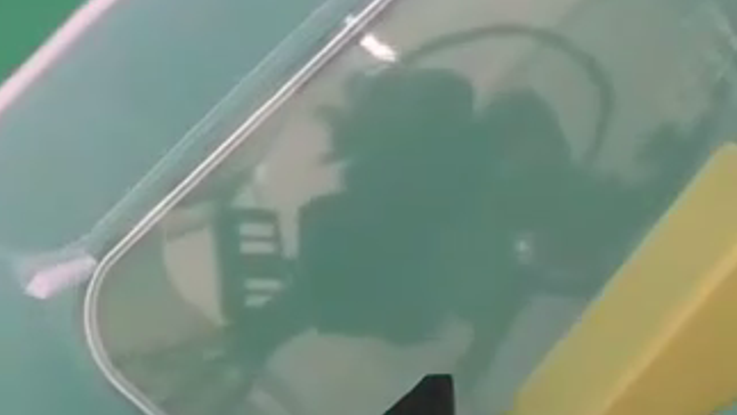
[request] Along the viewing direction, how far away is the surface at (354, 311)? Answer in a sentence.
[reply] The surface at (354, 311) has a depth from the camera of 166 mm.
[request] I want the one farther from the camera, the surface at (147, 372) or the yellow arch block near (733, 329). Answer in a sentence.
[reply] Of the surface at (147, 372) and the yellow arch block near (733, 329), the one with the larger depth is the surface at (147, 372).
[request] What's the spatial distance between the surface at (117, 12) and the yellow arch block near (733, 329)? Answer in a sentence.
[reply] The real-world distance between the surface at (117, 12) and the yellow arch block near (733, 329) is approximately 135 mm.
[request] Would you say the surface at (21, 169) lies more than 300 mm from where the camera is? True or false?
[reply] False
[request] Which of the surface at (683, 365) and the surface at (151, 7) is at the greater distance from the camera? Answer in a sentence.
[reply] In this photo, of the surface at (683, 365) and the surface at (151, 7), the more distant one is the surface at (151, 7).
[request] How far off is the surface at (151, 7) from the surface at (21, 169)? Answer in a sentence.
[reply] The vector from the surface at (21, 169) to the surface at (151, 7) has a length of 43 mm.
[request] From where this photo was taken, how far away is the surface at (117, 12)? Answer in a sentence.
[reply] The surface at (117, 12) sits 161 mm from the camera.
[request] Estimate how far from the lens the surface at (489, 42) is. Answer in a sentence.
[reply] The estimated depth of the surface at (489, 42) from the camera is 158 mm.
